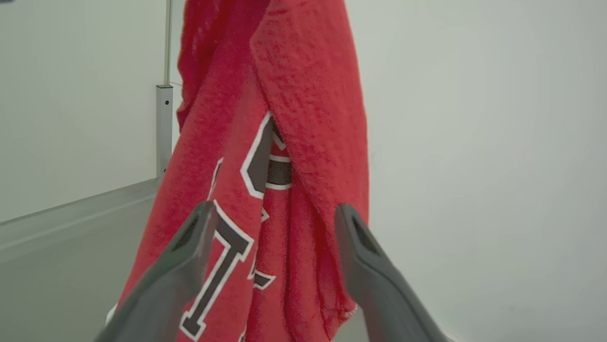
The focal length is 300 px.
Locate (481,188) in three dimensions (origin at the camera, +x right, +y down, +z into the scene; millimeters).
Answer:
(331, 33, 579)

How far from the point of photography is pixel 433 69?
1.931 feet

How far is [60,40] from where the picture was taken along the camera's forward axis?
1.965 feet

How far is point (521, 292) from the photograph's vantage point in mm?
571

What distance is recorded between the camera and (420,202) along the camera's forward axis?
653 millimetres

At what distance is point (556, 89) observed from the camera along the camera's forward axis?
0.49 meters

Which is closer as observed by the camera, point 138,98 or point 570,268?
point 570,268

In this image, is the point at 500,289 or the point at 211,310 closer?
the point at 211,310

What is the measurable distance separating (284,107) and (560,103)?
559mm

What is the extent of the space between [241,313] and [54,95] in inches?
29.77

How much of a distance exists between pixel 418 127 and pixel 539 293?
37.9cm

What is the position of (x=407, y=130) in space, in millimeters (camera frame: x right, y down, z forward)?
(211, -83, 639)

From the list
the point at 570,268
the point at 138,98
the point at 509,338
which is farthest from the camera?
the point at 138,98

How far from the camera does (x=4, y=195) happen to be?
0.58m

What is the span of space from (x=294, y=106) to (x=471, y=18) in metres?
0.56

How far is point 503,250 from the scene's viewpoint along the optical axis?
0.58m

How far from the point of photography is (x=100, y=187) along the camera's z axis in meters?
0.76
